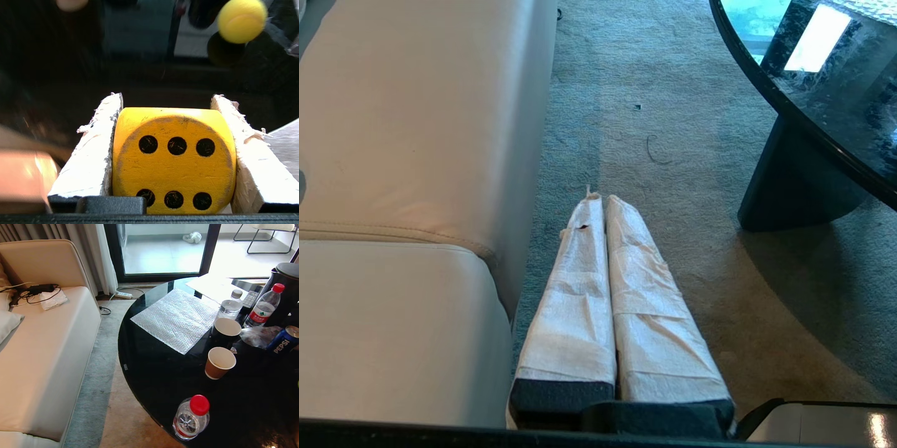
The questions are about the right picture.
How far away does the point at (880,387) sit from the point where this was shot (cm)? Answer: 72.6
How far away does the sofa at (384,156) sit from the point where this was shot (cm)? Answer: 36.7
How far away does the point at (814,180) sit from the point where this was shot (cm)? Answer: 72.8
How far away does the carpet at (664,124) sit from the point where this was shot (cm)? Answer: 103.2
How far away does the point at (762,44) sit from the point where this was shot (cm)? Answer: 48.8
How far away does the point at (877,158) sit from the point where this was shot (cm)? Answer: 40.0
